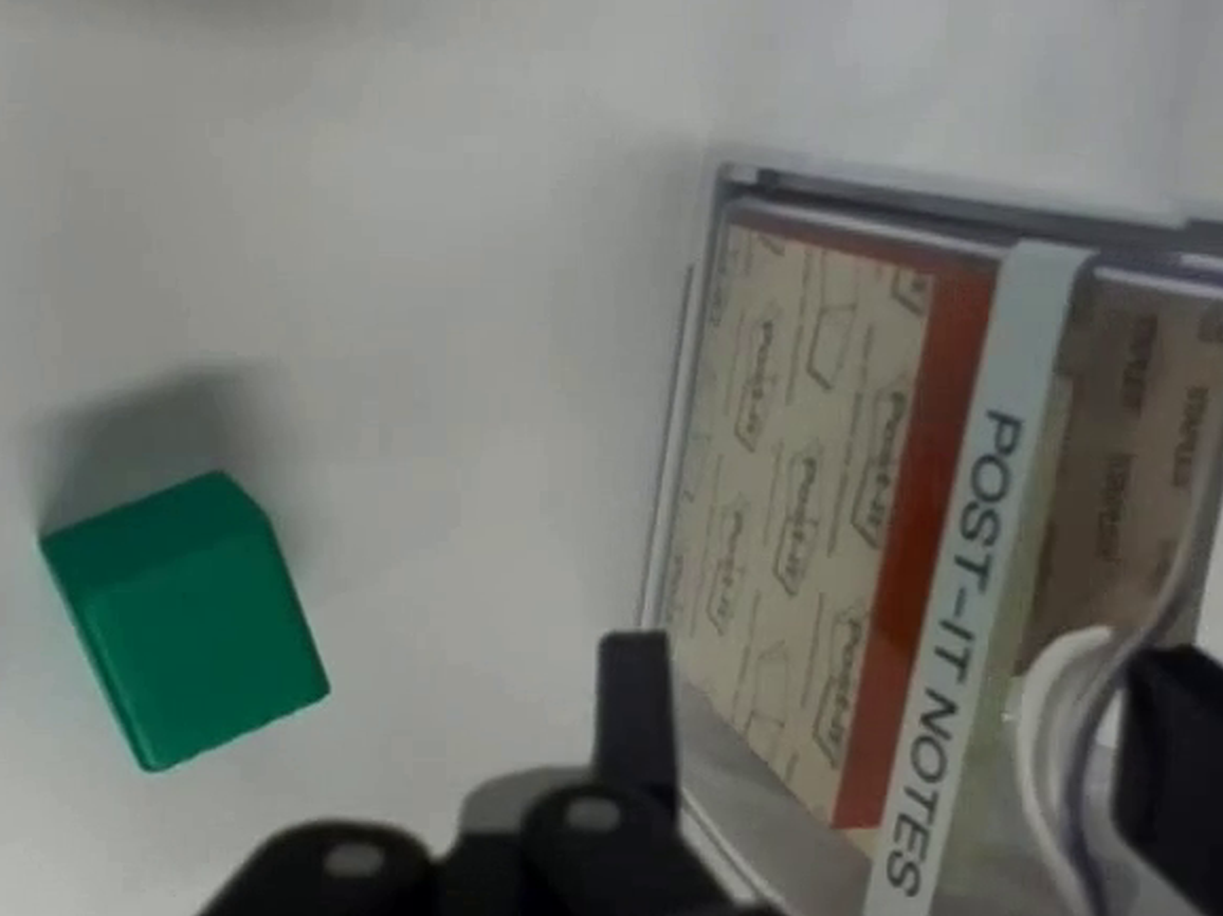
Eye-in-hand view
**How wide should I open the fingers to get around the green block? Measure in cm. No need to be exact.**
3

